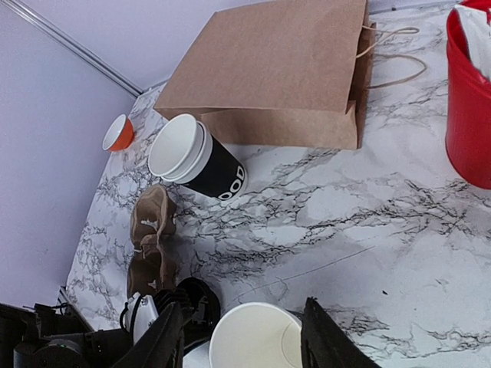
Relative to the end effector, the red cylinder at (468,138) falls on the right.
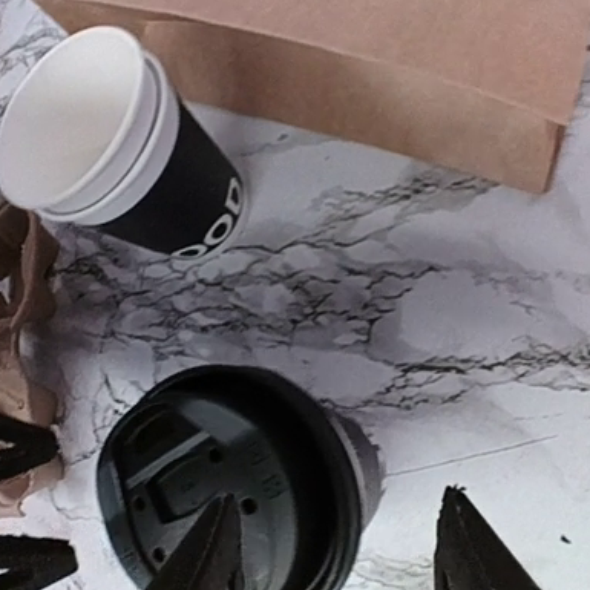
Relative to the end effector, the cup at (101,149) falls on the left.
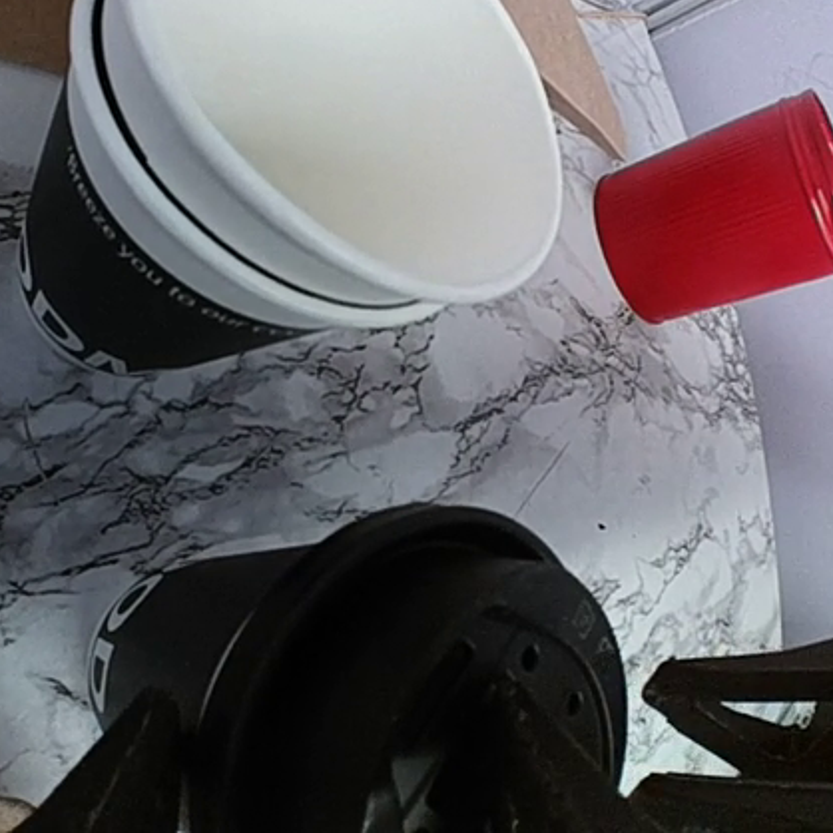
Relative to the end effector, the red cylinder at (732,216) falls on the right.
